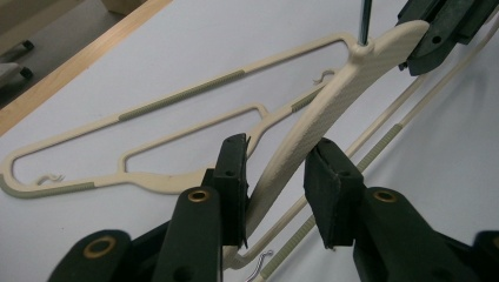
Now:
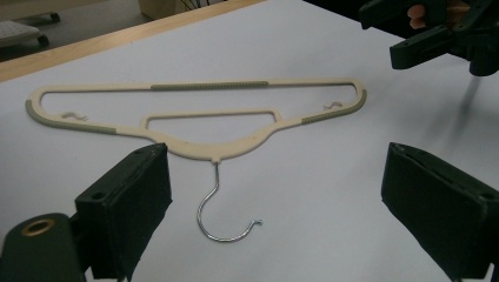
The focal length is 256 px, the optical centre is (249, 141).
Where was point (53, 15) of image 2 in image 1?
[26, 44]
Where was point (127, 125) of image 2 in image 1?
[105, 172]
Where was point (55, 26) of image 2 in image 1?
[32, 54]
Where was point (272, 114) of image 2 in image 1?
[257, 110]
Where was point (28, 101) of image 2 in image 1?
[0, 175]
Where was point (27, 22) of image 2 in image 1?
[5, 59]
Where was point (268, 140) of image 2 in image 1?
[259, 145]
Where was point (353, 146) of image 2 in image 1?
[358, 122]
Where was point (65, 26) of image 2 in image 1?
[41, 51]
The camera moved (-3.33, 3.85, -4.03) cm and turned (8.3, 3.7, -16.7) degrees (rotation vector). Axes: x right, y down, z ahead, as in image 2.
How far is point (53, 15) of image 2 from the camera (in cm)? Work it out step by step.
Match in image 1: (26, 44)
Lens distortion: small
With the camera's turn undone = (26, 44) rotated by (-8.3, -3.7, 16.7) degrees = (43, 19)
Shift in x = 43 - 53 = -10 px
Pixels from centre = 43 - 249 = -206 px
Depth = (focal length * move right - pixels from centre * move ahead) / shift = (256 * (-3.33) - (-206) * (-4.03)) / (-10) = (-852.48 - 830.18) / (-10) = -1682.66 / (-10) = 168.3 cm
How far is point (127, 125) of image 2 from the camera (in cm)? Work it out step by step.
Match in image 1: (105, 172)
Lens distortion: small
With the camera's turn undone = (105, 172) rotated by (-8.3, -3.7, 16.7) degrees = (71, 164)
Shift in x = 71 - 127 = -56 px
Pixels from centre = 71 - 249 = -178 px
Depth = (focal length * move right - pixels from centre * move ahead) / shift = (256 * (-3.33) - (-178) * (-4.03)) / (-56) = (-852.48 - 717.34) / (-56) = -1569.82 / (-56) = 28.0 cm
